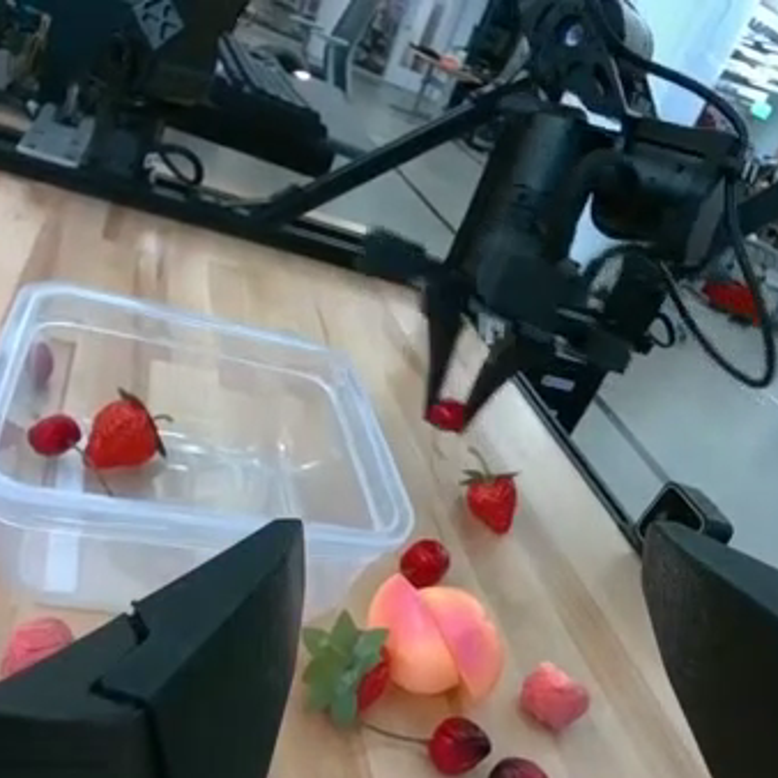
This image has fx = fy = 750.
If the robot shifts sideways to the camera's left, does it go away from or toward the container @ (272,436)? toward
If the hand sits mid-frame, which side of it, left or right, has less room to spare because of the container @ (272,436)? left
